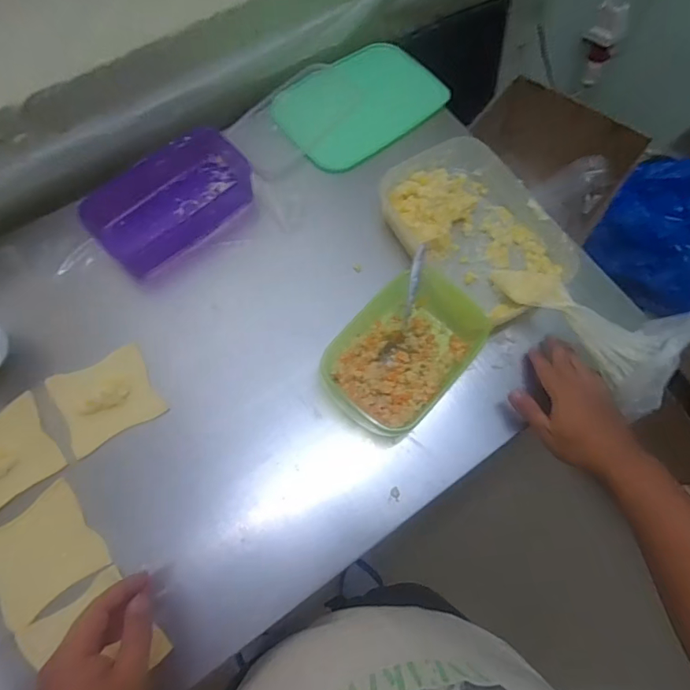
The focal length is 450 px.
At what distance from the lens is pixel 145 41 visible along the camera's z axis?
545mm

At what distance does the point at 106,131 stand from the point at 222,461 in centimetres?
46.9

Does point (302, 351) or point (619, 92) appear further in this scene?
point (619, 92)

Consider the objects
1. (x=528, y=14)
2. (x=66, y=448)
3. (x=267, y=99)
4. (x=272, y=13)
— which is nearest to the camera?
(x=66, y=448)

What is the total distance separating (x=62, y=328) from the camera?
23.29 inches

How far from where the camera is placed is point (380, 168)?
0.660 metres

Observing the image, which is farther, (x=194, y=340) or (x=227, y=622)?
(x=194, y=340)

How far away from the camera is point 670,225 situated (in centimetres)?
114.4

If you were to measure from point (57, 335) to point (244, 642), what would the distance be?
17.48 inches

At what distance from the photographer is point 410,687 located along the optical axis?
303 mm

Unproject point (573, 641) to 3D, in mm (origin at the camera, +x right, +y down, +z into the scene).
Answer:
(307, 400, 600)

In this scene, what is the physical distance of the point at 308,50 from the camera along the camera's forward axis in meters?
0.683

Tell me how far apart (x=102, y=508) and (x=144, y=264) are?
305mm

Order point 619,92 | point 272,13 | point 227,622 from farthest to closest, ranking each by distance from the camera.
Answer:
point 619,92, point 272,13, point 227,622

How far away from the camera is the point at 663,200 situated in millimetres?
1139

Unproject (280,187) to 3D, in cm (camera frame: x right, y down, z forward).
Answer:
(-9.4, -22.8, 64.4)

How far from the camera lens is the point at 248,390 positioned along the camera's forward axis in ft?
1.811

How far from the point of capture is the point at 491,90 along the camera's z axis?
94.5 cm

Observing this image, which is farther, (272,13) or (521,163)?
(521,163)

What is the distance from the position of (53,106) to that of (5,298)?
24.9 centimetres

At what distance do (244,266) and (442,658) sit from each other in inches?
18.96

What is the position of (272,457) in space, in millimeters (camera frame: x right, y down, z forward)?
(-87, 133, 529)

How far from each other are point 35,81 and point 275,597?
0.648m
